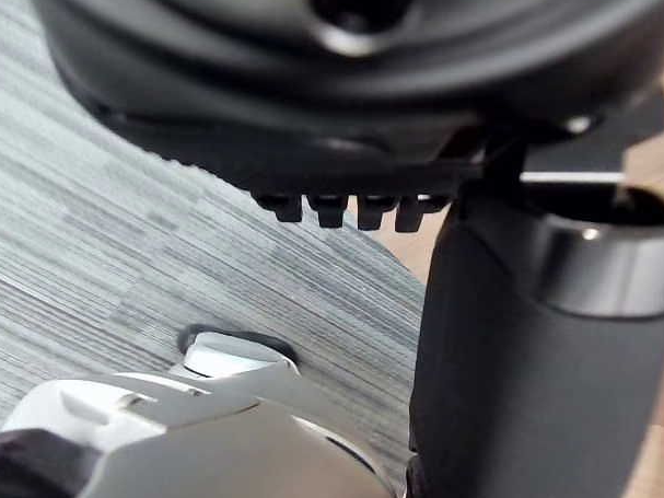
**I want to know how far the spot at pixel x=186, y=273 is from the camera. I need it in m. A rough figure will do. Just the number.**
0.55

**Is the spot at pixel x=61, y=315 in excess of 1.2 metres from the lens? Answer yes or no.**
No

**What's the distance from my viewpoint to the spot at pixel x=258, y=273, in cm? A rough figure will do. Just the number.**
58

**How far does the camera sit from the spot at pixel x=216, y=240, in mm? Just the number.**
573

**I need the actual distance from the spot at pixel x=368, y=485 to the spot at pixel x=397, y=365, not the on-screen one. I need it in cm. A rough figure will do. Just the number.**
53

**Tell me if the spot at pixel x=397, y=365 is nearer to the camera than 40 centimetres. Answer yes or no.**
No

